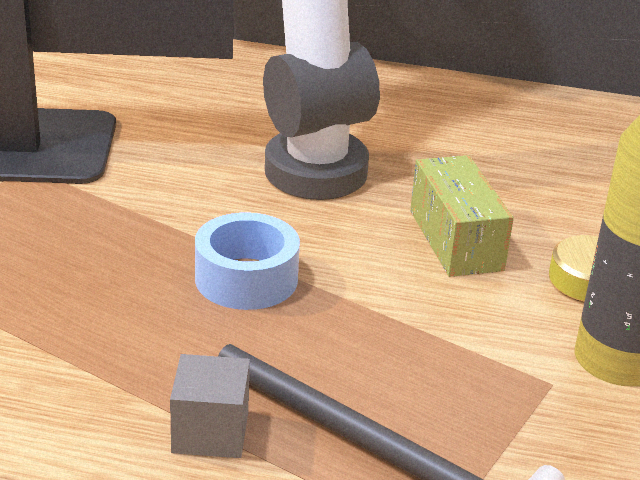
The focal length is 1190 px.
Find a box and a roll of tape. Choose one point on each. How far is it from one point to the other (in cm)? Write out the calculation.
Box: at (461, 215), depth ≈ 123.5 cm
Roll of tape: at (242, 276), depth ≈ 117.1 cm
Difference across the image ≈ 23.0 cm
Depth difference = 123.5 − 117.1 = 6.4 cm
Straight-line distance = √(difference across the image² + depth difference²) = √(23.0² + 6.4²) = 23.9 cm
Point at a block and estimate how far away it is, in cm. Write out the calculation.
Location: (209, 406)
Opposite edges: (205, 455), (212, 356)
Size in pixels = √((212 − 205)² + (455 − 356)²) = 99 px
True size ≈ 8.4 cm
Distance = focal length × true size / size in pixels = 1190 × 8.4 / 99 = 101.0 cm
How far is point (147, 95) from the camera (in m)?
1.577
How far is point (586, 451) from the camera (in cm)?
104.8
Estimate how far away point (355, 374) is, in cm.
111.8
